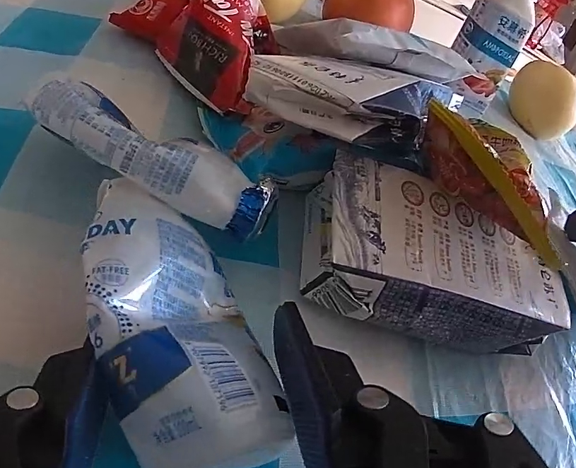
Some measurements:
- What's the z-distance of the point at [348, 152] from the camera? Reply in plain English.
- The point at [348, 152] appears at a camera distance of 17.4 cm.
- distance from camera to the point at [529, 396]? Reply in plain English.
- Relative to the camera, the point at [529, 396] sits at a depth of 17.7 cm.
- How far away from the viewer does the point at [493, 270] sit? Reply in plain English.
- Looking through the camera, the point at [493, 270] is about 16.8 cm away.
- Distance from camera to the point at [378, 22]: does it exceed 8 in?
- Yes.
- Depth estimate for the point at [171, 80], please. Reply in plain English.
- The z-distance from the camera to the point at [171, 80] is 21.8 cm.
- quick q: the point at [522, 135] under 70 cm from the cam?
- Yes.
